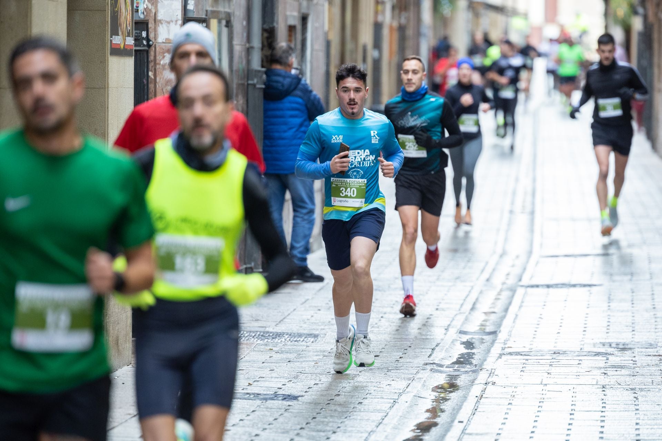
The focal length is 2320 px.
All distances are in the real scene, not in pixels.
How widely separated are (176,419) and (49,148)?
196 centimetres

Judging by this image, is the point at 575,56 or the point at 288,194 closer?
the point at 288,194

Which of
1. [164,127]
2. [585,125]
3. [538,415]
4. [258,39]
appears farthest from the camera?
[585,125]

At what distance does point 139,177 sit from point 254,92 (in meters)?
15.0

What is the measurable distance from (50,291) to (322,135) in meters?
8.32

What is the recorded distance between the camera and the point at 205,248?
25.8 ft

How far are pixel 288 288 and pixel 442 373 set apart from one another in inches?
266

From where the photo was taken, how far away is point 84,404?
677 cm

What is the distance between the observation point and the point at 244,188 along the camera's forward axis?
7898 millimetres

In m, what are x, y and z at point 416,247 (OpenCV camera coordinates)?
(0.99, 0.31, 26.86)

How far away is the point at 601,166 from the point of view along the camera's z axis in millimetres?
26094

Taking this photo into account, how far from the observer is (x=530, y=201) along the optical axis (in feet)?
114

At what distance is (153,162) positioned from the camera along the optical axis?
7.93 meters

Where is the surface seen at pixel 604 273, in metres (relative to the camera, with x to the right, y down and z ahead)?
(2.69, 0.52, 22.83)

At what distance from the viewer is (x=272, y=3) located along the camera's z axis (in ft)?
75.9

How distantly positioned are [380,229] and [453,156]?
1402cm

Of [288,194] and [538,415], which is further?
[288,194]

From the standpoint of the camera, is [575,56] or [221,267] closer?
[221,267]

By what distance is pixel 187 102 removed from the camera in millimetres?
7676

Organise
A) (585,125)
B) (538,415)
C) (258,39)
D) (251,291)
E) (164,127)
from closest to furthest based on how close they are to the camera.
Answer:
(251,291) → (164,127) → (538,415) → (258,39) → (585,125)

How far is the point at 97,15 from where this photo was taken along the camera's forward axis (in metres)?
14.2

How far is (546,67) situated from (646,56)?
19.4 meters

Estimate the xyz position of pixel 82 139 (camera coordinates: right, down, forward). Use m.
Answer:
(-0.73, -0.24, 6.82)
